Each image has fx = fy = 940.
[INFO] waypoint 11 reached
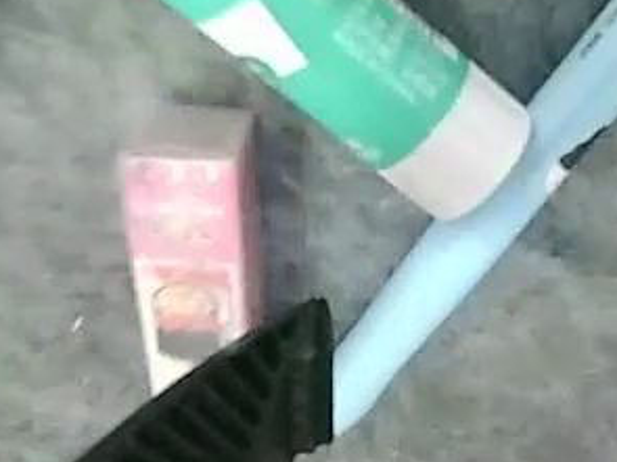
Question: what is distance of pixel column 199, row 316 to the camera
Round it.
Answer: 0.15m

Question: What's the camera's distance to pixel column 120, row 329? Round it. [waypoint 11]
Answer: 0.17m

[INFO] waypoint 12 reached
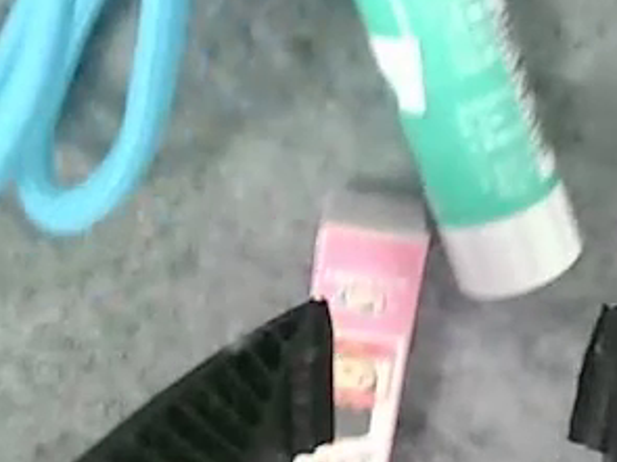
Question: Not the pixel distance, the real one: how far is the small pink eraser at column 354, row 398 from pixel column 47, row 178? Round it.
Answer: 0.06m

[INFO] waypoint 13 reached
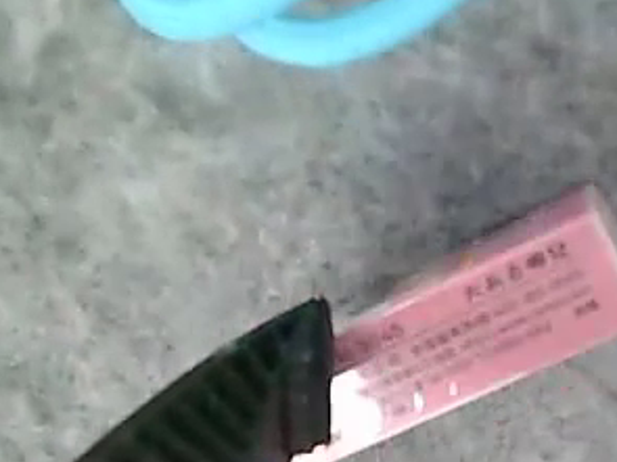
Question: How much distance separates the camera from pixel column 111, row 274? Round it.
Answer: 0.14m

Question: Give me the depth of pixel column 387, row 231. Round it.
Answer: 0.13m

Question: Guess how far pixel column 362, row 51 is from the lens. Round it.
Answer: 0.12m

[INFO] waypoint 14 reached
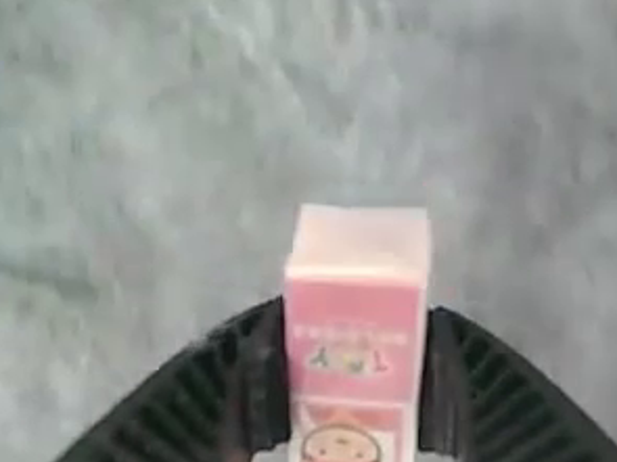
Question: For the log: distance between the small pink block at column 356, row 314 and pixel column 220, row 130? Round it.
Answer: 0.07m

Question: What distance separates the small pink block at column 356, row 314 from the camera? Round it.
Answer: 0.12m

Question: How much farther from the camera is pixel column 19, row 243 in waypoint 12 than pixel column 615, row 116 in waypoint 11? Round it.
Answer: 0.04m

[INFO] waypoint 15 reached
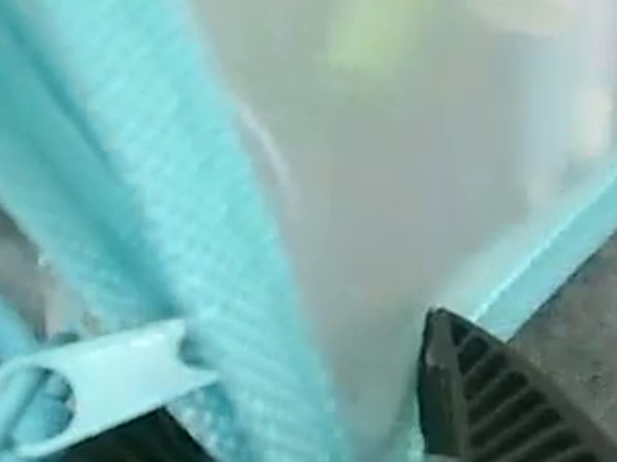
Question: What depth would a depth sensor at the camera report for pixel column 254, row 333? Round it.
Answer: 0.11m

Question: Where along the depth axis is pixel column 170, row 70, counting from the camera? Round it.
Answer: 0.10m

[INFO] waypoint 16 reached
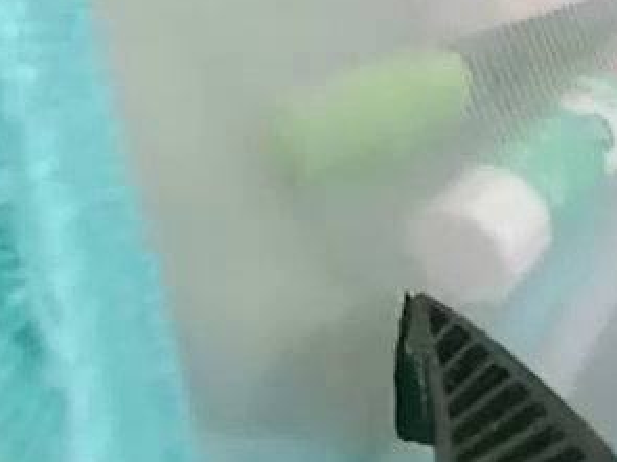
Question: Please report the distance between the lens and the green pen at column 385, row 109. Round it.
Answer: 0.19m

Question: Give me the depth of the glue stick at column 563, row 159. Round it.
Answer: 0.20m

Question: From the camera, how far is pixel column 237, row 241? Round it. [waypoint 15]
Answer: 0.11m

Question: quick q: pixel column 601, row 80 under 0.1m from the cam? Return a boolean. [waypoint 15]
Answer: False

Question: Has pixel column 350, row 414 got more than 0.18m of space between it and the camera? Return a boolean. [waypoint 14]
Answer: False

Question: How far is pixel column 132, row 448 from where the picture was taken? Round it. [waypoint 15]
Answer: 0.11m

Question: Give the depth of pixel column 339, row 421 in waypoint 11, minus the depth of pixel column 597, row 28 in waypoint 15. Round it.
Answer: -0.04m

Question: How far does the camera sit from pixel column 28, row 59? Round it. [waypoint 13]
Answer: 0.13m

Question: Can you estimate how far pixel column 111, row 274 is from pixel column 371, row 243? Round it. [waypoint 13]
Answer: 0.04m

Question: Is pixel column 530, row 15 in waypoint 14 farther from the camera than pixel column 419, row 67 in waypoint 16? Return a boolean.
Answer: False

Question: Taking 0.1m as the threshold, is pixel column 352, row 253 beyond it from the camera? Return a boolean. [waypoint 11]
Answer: True

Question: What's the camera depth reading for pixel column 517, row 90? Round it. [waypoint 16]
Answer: 0.20m

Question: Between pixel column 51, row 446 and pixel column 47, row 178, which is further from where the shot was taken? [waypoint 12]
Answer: Pixel column 51, row 446

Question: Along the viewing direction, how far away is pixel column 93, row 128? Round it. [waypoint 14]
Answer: 0.17m

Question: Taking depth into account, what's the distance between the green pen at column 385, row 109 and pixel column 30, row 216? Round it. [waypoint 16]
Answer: 0.11m

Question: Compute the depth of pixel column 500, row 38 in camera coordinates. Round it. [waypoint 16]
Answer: 0.21m

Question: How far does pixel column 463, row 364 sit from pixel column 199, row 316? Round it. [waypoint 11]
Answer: 0.05m

